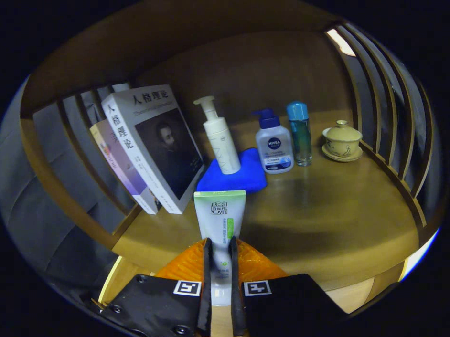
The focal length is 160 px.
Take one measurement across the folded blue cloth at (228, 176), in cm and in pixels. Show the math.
Actual size ≈ 13.2 cm
Endpoints: (196, 187), (261, 167)
Size in the image = √((261 - 196)² + (187 - 167)²) = 68 px
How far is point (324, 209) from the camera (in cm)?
18.6
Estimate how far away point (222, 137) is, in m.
0.277
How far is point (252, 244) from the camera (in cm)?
18.2
